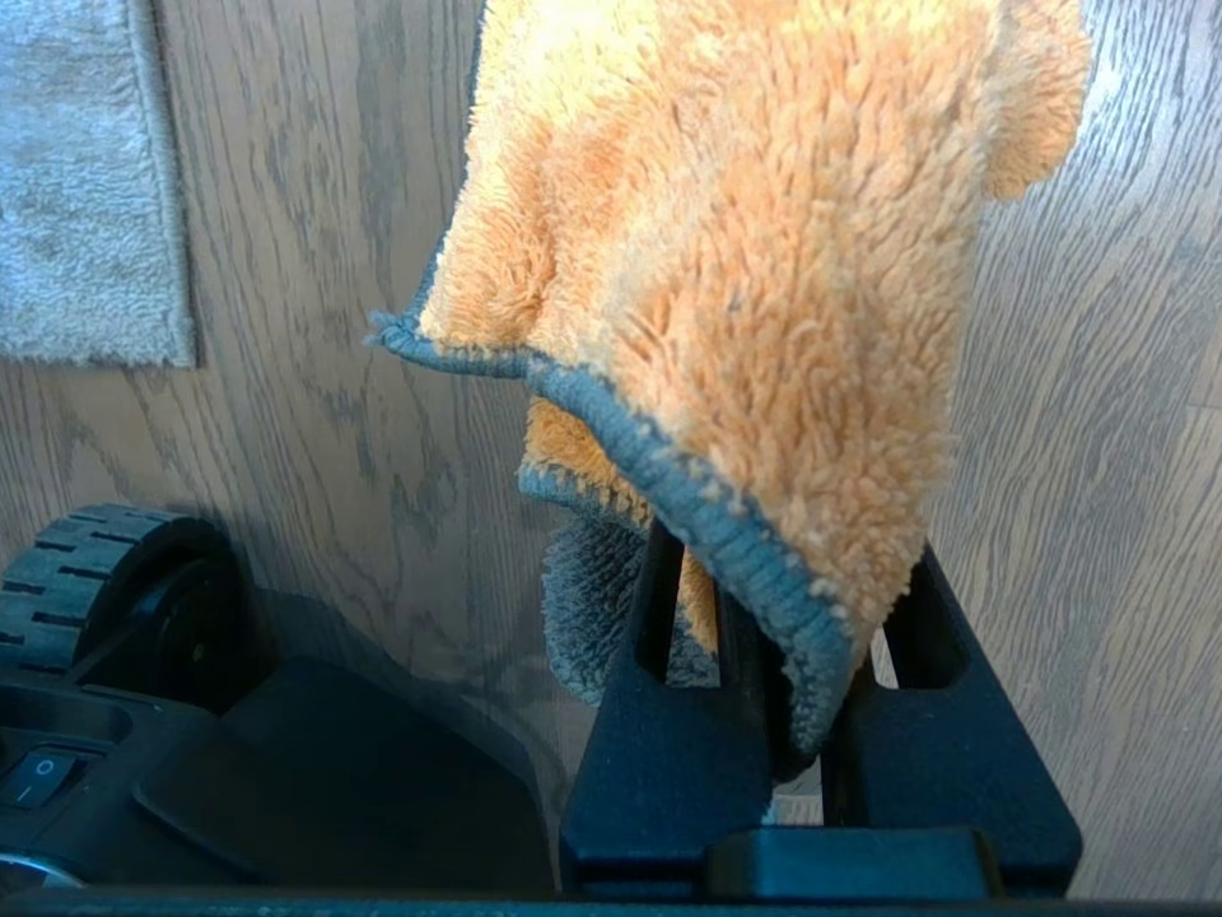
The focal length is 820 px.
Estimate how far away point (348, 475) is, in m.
0.480
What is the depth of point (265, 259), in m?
0.432
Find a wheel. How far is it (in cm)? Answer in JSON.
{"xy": [101, 555], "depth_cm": 40.9}
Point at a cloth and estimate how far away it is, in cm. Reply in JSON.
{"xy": [33, 176], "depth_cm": 40.0}
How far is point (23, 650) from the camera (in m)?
0.381
